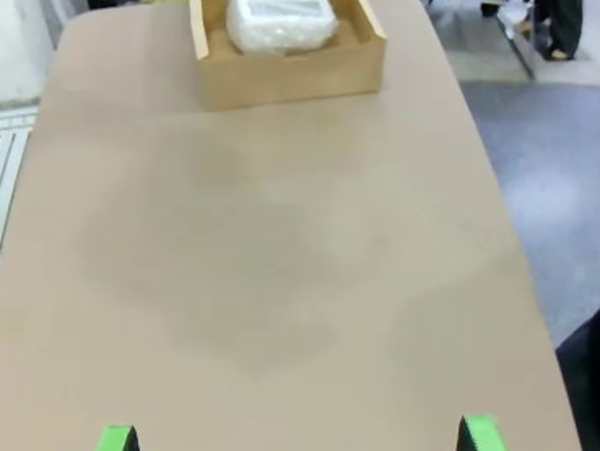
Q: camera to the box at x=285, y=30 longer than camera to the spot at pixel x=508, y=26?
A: no
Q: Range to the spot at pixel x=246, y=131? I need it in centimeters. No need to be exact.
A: 75 centimeters or so.
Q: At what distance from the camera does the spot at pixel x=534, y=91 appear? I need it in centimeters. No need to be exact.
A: Roughly 227 centimeters from the viewpoint.
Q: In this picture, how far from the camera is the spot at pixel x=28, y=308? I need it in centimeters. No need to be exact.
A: It's about 59 centimeters away.
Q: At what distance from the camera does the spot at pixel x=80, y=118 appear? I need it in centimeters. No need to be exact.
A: I'd estimate 77 centimeters.
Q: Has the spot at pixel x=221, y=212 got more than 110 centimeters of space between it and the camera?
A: no
